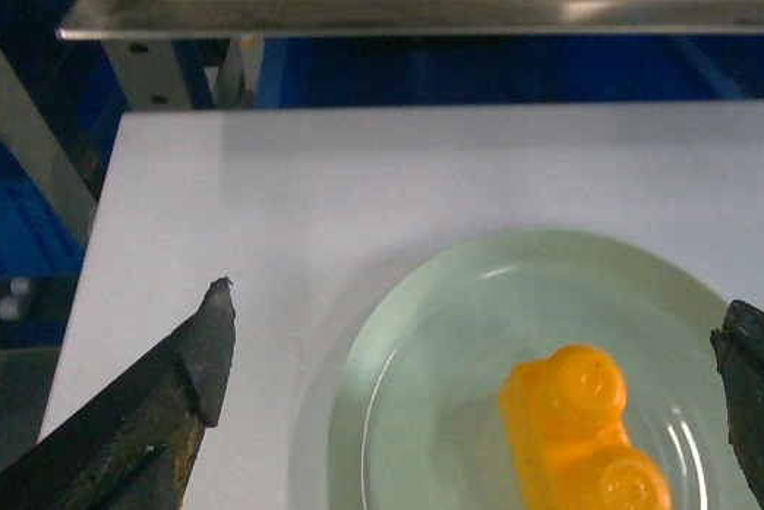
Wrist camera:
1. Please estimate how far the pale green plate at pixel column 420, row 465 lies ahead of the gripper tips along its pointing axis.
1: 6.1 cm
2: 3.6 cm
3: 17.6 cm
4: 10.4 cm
1
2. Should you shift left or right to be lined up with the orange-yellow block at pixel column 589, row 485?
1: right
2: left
1
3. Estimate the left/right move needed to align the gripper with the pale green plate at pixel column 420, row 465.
0.7 cm left.
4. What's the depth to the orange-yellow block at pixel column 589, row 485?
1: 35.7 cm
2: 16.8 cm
2
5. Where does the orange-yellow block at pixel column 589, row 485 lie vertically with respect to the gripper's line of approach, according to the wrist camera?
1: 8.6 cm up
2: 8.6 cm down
2
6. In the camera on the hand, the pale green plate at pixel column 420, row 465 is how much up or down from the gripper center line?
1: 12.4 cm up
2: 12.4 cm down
2
